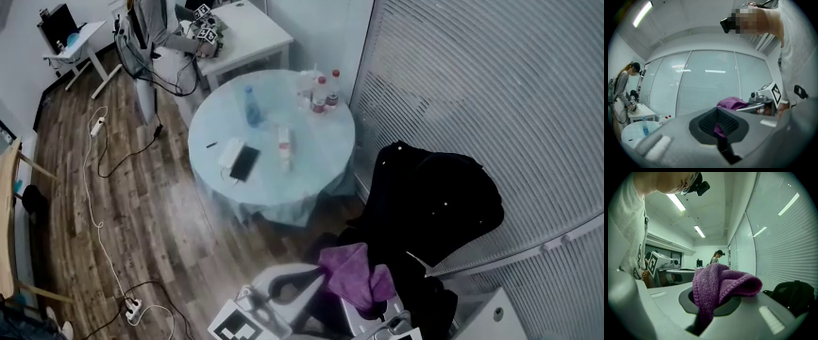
Estimate, in the real 3D scene, the distance from the spot at x=680, y=83 to the spot at x=680, y=81.
Answer:
About 5.6 cm, straight-line.
which is deeper the spot at x=714, y=56 or the spot at x=719, y=39
Answer:
The spot at x=719, y=39 is further away.
Tell me if the spot at x=680, y=83 is farther away than the spot at x=720, y=42.
Answer:
no
I'd like to know which is nearer the camera: the spot at x=680, y=81 or the spot at x=696, y=55.
Answer:
Closer: the spot at x=680, y=81
